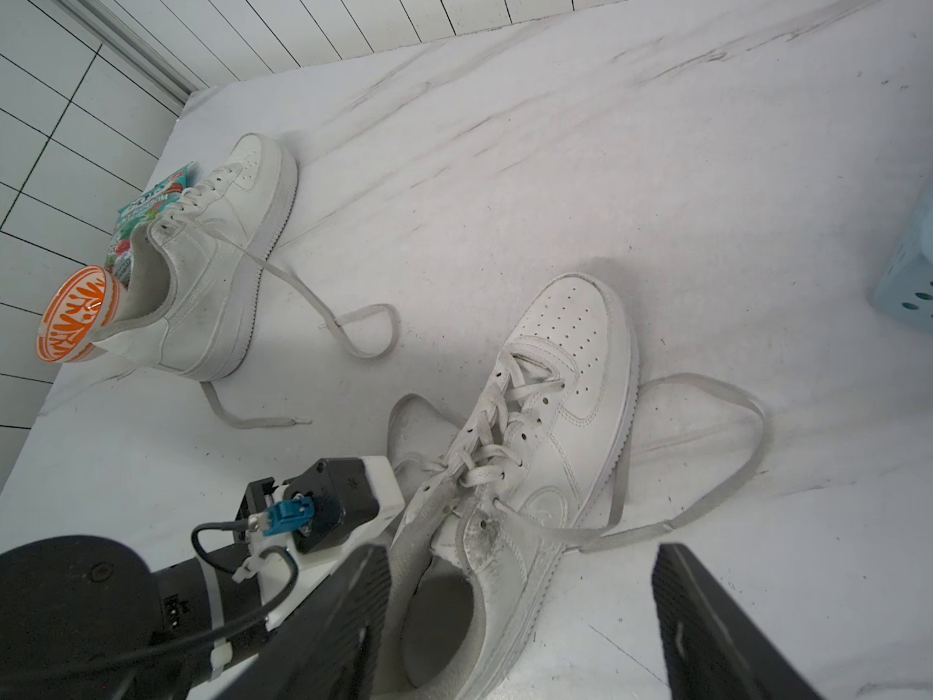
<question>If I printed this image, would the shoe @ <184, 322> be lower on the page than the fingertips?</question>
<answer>No.</answer>
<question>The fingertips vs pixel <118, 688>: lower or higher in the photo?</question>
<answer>Higher.</answer>
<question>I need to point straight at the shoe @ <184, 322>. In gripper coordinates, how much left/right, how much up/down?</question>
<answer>12.7in to the left / 3.3in down.</answer>
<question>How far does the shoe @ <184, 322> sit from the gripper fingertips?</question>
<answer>Approximately 17.5in.</answer>
